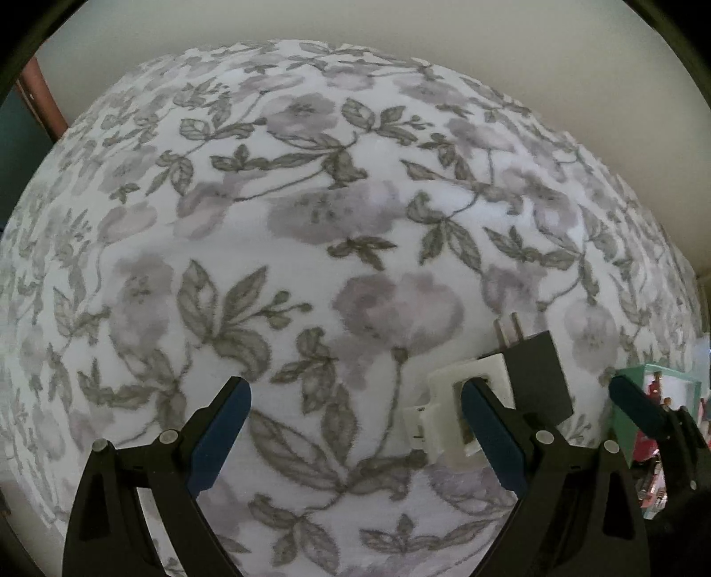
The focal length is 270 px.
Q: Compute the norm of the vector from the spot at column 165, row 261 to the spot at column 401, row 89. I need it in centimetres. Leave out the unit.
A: 25.1
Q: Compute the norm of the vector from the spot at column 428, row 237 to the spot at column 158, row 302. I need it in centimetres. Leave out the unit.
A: 16.4
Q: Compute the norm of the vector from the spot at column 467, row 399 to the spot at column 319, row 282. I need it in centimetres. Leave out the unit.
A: 9.2
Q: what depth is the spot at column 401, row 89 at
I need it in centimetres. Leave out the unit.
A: 20.1
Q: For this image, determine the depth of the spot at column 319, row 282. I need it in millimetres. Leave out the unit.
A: 141
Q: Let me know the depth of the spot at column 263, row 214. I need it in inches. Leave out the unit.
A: 5.6
